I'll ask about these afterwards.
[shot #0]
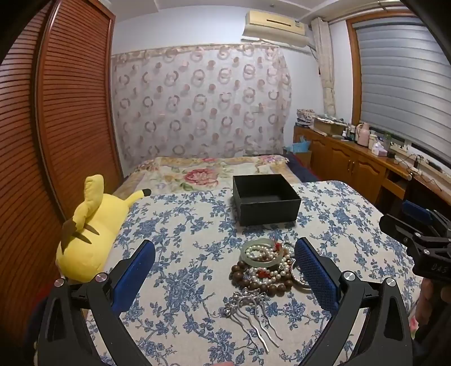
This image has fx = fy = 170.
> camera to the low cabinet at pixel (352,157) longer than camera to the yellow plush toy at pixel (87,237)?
Yes
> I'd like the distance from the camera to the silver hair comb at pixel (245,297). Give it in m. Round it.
Roughly 0.2 m.
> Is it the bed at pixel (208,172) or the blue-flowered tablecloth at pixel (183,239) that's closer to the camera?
Pretty sure it's the blue-flowered tablecloth.
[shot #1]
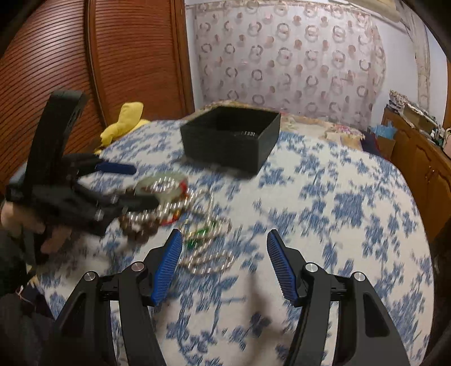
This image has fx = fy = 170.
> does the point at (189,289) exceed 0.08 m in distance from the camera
Yes
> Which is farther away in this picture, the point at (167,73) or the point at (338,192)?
The farther one is the point at (167,73).
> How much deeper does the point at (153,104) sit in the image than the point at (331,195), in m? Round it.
My estimate is 0.8 m.
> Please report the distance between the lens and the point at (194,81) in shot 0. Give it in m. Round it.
About 1.8 m.
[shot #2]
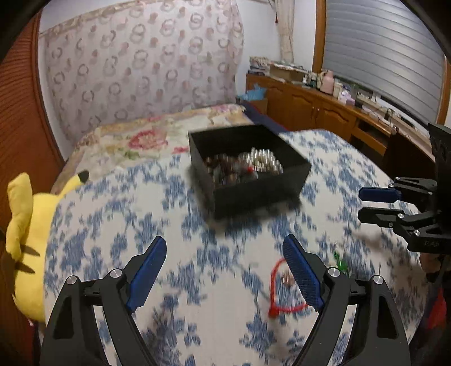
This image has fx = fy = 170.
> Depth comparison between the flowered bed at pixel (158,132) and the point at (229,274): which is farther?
The flowered bed at pixel (158,132), it's more distant.
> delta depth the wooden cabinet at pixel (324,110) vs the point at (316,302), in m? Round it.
Around 1.1 m, I think.
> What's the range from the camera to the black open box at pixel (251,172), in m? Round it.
Approximately 0.2 m.
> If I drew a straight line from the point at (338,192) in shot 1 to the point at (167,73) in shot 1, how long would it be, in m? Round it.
Best guess: 1.3 m.
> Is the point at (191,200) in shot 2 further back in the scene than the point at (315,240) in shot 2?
Yes
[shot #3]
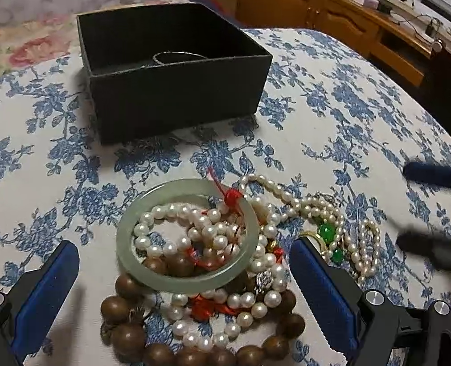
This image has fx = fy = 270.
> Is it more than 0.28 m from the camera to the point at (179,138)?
No
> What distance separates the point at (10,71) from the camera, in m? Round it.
0.6 m.
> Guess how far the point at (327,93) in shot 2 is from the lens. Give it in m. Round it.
About 1.3 m from the camera.
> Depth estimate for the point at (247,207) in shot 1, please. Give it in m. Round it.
Approximately 0.2 m.
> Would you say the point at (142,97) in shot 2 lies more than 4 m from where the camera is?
No
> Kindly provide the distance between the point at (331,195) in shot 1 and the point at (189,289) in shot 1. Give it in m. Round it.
approx 0.2 m
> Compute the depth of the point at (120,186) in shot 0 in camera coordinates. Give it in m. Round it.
Around 1.0 m.
